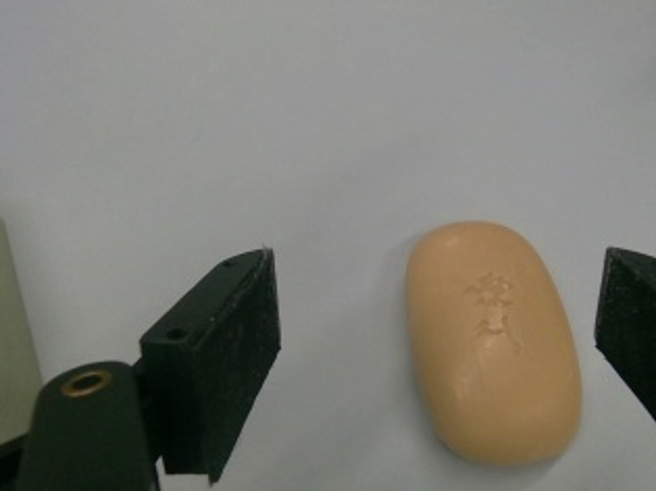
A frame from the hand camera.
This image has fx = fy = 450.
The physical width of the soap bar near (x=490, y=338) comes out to 54 millimetres.
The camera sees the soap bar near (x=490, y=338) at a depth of 150 millimetres.
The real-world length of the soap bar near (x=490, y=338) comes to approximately 87 millimetres.
